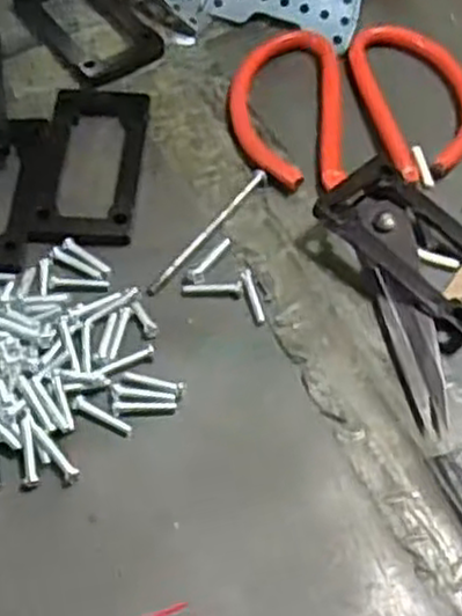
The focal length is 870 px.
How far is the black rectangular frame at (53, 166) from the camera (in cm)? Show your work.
Endpoints: (100, 90), (81, 245)
Real size ≈ 6.5 cm
Size in pixels = √((100 - 81)² + (245 - 90)²) = 156 px
Distance = focal length · real size / size in pixels = 870 · 6.5 / 156 = 36.2 cm
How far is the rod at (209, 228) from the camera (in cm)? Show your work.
Endpoints: (264, 171), (149, 295)
Real size ≈ 6.7 cm
Size in pixels = √((264 - 149)² + (295 - 171)²) = 169 px
Distance = focal length · real size / size in pixels = 870 · 6.7 / 169 = 34.5 cm
